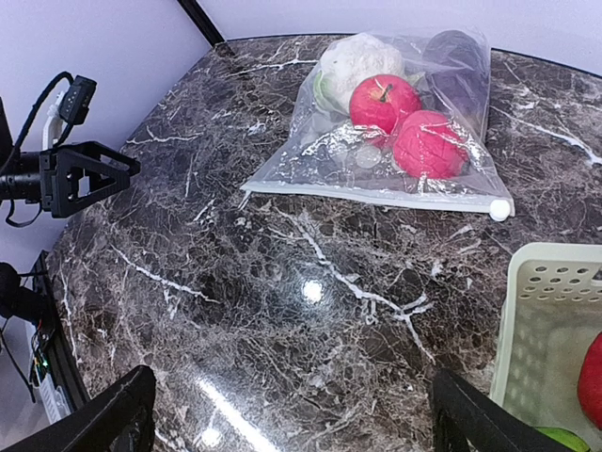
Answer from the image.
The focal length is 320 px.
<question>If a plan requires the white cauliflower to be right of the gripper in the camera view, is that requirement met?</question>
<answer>yes</answer>
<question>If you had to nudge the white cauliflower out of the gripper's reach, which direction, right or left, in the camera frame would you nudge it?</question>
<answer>right</answer>
